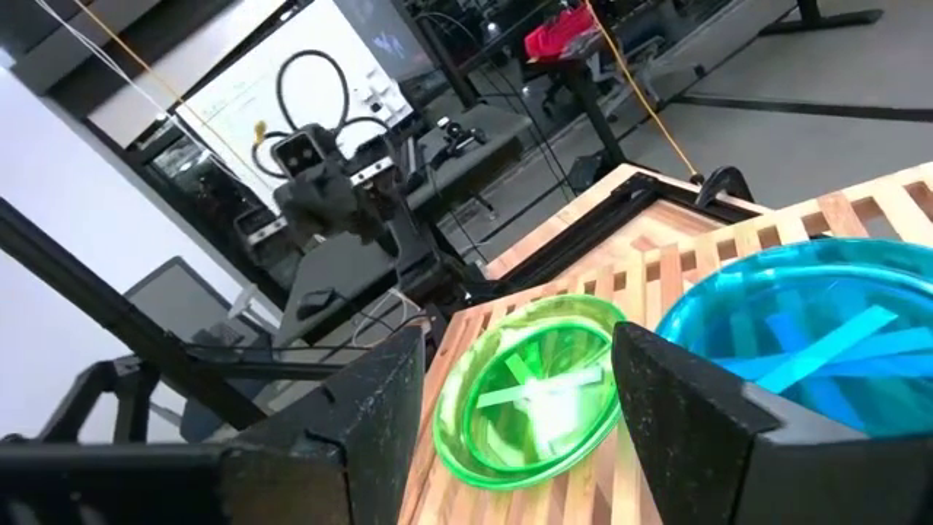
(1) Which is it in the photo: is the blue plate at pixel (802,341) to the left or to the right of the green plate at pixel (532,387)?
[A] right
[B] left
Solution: A
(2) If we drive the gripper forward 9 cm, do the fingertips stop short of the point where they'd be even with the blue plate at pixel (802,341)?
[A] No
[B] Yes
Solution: B
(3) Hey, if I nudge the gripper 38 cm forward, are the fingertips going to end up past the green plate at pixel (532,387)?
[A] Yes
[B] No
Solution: A
